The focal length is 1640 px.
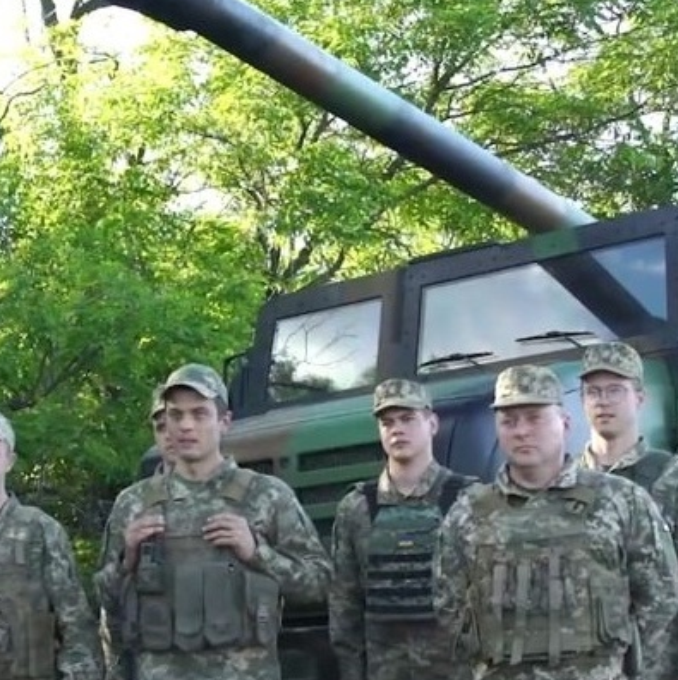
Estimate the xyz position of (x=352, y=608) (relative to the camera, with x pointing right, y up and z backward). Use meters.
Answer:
(0.04, -0.77, -4.66)

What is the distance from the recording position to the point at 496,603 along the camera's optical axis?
3807 millimetres

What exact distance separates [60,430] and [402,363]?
263 cm

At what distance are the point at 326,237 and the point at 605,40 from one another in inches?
127

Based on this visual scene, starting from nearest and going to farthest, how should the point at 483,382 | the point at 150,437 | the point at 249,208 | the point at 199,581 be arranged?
the point at 199,581 → the point at 483,382 → the point at 150,437 → the point at 249,208

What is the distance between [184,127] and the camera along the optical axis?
1136 centimetres

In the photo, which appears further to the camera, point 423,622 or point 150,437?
point 150,437

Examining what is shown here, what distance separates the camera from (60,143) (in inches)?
437

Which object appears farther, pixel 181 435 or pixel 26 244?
pixel 26 244

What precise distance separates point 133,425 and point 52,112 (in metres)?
3.48

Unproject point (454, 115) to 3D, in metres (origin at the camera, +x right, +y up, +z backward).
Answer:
(0.88, 1.72, -12.74)

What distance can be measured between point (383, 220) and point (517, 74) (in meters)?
1.76

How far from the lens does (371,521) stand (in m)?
4.68

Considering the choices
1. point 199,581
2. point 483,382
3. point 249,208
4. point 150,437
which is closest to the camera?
point 199,581

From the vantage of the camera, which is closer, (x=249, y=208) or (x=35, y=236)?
(x=35, y=236)

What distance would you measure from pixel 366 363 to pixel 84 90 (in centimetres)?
606

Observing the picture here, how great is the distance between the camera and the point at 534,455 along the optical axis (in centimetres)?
386

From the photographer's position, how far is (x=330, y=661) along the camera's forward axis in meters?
5.09

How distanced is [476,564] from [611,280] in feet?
7.06

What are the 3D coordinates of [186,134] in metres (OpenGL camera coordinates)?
(-1.05, 1.41, -11.46)

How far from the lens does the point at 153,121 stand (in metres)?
11.2

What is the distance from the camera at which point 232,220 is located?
37.6 feet

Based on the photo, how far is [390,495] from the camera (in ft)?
15.3
